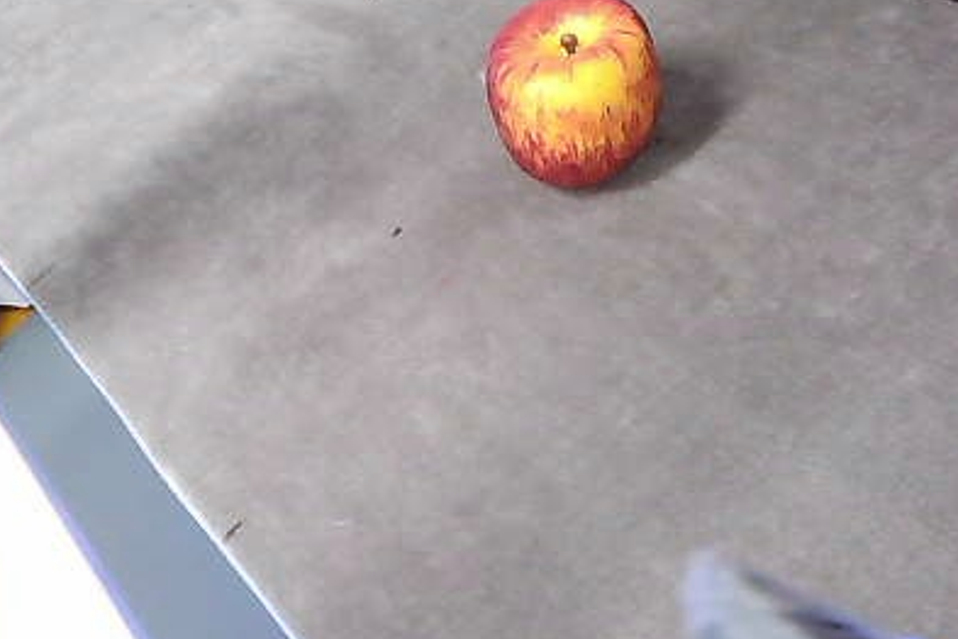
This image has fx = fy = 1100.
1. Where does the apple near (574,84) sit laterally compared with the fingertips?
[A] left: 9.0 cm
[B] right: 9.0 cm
B
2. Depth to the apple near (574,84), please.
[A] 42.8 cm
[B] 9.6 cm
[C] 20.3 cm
A
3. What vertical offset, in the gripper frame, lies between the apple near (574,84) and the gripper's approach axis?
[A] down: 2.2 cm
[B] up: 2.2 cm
B
